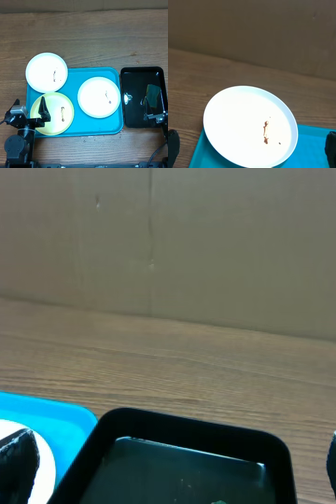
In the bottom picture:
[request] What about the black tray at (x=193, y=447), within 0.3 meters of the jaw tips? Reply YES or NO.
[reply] YES
